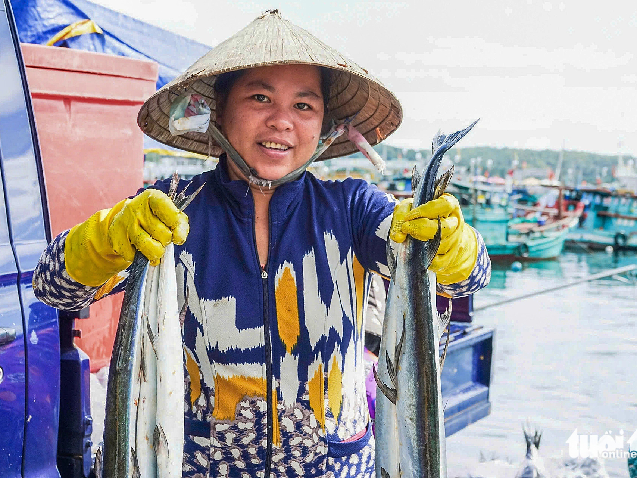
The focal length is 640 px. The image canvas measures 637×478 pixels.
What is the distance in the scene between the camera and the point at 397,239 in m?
1.74

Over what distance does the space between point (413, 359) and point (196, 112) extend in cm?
120

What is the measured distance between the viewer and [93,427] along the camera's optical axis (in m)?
2.70

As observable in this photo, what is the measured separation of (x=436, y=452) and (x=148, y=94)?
2778 millimetres

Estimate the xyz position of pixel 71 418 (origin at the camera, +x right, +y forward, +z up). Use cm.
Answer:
(-85, 221, -62)

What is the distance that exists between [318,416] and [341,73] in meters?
1.28

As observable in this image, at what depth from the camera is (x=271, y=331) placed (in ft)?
6.75

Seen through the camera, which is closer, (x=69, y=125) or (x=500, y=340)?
(x=69, y=125)

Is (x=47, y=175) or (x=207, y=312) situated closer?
(x=207, y=312)

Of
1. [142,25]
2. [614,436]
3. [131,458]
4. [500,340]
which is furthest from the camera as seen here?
[500,340]

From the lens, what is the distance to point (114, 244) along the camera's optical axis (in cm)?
180

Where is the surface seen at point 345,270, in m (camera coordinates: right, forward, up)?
(0.09, 2.15, -0.11)

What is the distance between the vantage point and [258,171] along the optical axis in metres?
2.13

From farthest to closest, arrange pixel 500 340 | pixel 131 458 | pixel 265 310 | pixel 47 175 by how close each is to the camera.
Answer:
1. pixel 500 340
2. pixel 47 175
3. pixel 265 310
4. pixel 131 458

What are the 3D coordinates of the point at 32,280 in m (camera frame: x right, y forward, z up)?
(-0.90, 2.03, -0.13)

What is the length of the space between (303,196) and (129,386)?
0.89 meters

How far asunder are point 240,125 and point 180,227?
1.76 feet

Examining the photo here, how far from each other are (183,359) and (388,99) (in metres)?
1.23

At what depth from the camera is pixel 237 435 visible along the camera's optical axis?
6.72 feet

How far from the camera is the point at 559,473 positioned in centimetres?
435

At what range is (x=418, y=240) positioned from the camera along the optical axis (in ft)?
5.70

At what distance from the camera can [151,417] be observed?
5.79 ft

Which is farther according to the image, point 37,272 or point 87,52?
point 87,52
